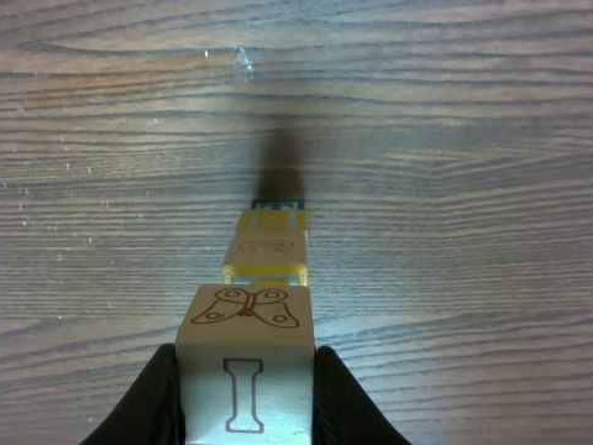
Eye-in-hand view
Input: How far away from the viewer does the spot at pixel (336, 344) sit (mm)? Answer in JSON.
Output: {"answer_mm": 249}
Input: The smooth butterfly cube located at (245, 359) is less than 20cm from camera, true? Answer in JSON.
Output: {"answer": true}
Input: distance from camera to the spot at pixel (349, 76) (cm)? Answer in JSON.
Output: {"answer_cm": 20.2}
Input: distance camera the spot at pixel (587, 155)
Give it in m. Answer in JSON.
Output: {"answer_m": 0.214}
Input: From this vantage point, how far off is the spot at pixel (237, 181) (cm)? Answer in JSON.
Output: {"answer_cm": 21.8}
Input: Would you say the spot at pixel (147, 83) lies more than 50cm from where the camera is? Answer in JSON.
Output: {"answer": false}
